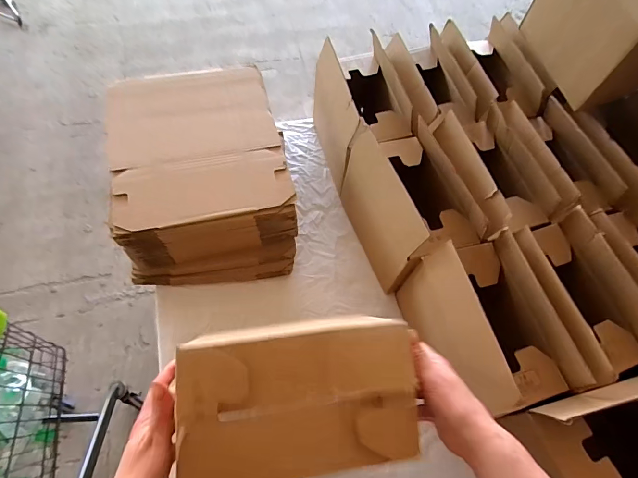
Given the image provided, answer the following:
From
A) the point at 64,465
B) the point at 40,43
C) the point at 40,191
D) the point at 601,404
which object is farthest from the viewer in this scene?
the point at 40,43

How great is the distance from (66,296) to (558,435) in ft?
5.067

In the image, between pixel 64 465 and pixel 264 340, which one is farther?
pixel 64 465

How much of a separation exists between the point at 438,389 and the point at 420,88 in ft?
1.718

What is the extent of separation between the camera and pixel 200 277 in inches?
26.98

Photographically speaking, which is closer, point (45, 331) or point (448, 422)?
point (448, 422)

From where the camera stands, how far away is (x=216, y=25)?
2270mm

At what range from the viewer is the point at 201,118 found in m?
0.662

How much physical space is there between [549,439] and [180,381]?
444 mm

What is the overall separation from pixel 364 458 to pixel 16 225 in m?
1.583

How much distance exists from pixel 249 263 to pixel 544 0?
73.7 centimetres

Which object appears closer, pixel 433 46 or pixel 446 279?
pixel 446 279

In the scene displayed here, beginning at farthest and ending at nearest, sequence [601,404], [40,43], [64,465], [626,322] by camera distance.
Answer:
[40,43] > [64,465] > [626,322] > [601,404]

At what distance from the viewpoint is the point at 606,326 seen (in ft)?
1.788

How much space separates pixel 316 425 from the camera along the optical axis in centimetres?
36.0

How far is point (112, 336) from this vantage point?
1.343 m

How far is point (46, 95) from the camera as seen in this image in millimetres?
1837

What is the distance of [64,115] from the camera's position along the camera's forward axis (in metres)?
1.824

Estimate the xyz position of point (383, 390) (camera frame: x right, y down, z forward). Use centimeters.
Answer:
(6.4, 14.8, 37.4)

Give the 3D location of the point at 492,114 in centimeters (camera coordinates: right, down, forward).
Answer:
(31.9, -22.9, 70.2)

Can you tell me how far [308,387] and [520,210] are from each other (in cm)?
52.2

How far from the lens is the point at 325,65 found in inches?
28.99

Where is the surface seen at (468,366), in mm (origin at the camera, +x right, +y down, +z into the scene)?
(198, 170, 506)
